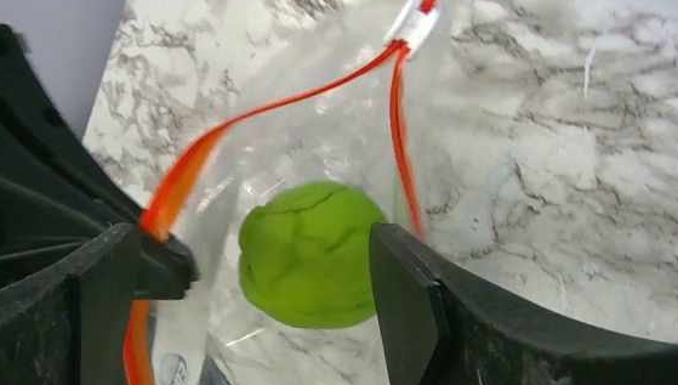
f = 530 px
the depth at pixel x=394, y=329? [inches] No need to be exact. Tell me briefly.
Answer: The distance from the camera to pixel x=394, y=329 is 5 inches.
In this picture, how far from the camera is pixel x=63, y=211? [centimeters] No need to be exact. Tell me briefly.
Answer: The depth of pixel x=63, y=211 is 17 centimeters.
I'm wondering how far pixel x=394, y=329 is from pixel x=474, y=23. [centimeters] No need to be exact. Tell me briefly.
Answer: Between pixel x=474, y=23 and pixel x=394, y=329, the distance is 24 centimeters.
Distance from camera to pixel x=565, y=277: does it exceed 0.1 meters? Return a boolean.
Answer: true
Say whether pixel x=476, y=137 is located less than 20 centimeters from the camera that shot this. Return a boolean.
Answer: false
